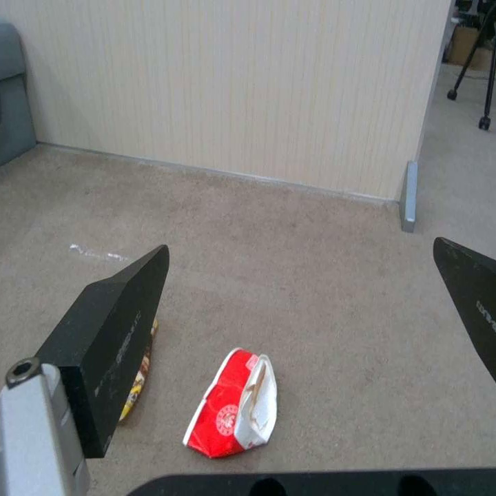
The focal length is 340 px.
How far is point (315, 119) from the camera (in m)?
1.003
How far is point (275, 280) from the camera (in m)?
0.755
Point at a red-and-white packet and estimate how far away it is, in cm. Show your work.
Location: (233, 421)
Edge pixels: (206, 391), (274, 424)
Size in the image = √((274 − 206)² + (424 − 391)²) = 76 px
Real size ≈ 11.2 cm
Distance = focal length × real size ÷ size in the image = 340 × 11.2 ÷ 76 = 50.1 cm
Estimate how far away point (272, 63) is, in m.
0.951
